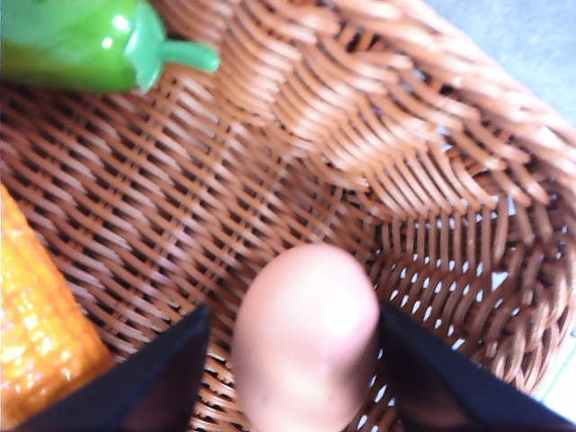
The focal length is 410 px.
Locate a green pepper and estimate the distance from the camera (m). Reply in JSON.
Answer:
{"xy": [85, 40], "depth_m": 0.101}

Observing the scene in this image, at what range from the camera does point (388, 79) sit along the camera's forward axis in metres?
0.104

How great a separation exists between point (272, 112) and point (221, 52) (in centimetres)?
2.4

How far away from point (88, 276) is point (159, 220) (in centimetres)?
3.0

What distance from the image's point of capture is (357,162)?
0.451 ft

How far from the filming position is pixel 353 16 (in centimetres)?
9.3

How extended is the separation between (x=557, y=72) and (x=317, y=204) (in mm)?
113

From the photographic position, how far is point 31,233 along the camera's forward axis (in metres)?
0.118

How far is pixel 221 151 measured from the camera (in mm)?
142

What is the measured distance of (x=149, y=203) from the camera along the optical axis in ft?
0.458

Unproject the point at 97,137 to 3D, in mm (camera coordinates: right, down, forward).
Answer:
(-67, -26, 136)

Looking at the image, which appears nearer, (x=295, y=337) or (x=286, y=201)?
(x=295, y=337)

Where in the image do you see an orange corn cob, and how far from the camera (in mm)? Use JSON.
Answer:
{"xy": [36, 342], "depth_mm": 101}

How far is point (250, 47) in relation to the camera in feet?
0.368

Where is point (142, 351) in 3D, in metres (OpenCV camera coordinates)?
(-0.035, 0.031, 0.093)

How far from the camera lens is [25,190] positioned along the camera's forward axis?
13.2 cm

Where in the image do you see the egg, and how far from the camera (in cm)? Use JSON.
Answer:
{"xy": [306, 337], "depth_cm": 10.5}

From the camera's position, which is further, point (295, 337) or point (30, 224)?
point (30, 224)

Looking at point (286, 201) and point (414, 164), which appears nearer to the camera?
point (414, 164)

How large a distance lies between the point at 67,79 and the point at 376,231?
0.362 feet
